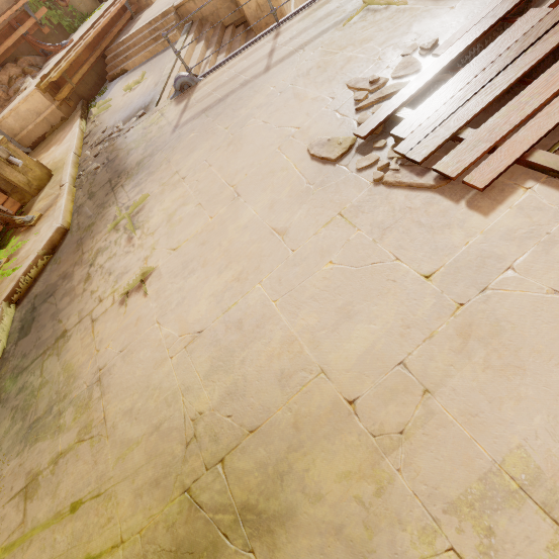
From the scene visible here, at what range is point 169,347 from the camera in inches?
131

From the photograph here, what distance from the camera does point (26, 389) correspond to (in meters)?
4.08

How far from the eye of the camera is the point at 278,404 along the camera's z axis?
2.51 meters

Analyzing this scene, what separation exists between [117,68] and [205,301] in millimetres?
10875

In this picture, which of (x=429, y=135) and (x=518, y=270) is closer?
(x=518, y=270)

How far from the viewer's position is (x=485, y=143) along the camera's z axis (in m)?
2.63

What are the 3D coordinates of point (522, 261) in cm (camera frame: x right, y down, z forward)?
(165, -13, 220)

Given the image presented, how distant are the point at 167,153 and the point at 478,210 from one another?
5.03 metres

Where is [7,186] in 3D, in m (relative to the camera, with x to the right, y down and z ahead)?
(-5.94, -2.05, 6.94)

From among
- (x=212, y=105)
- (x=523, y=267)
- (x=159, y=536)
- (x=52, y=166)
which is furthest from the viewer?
(x=52, y=166)

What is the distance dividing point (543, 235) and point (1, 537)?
17.2ft

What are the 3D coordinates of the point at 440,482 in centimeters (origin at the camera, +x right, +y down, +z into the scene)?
(90, 113, 187)

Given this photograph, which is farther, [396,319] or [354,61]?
[354,61]

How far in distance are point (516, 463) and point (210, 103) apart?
6404 millimetres

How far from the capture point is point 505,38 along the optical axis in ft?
10.1

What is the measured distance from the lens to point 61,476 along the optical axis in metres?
3.15

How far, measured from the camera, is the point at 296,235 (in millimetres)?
3265

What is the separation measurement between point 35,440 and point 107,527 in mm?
1539

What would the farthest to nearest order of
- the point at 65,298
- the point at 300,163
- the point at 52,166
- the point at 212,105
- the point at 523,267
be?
the point at 52,166 → the point at 212,105 → the point at 65,298 → the point at 300,163 → the point at 523,267

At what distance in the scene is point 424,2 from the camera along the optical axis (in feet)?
14.0

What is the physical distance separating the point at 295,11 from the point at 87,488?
800 centimetres

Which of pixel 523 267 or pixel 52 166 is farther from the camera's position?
pixel 52 166

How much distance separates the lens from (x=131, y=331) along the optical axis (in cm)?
371
